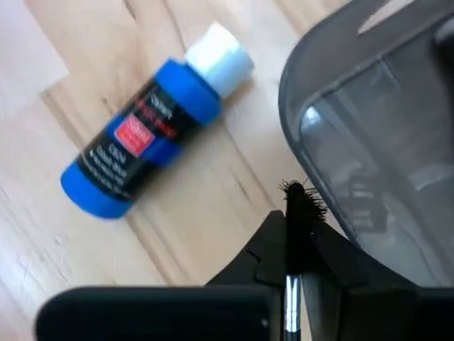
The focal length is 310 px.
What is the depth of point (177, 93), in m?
0.130
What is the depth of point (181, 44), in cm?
15.9
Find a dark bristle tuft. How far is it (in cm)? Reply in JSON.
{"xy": [299, 201], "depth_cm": 10.3}
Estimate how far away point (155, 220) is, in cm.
16.5
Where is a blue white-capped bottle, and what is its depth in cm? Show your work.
Location: (150, 119)
Opposite edges: (79, 206), (238, 40)
Size in pixels = sqrt((238 - 79)**2 + (206 - 40)**2) = 230 px
Real size ~ 9.9 cm
Distance from the camera = focal length * real size / size in pixels = 310 * 9.9 / 230 = 13.3 cm
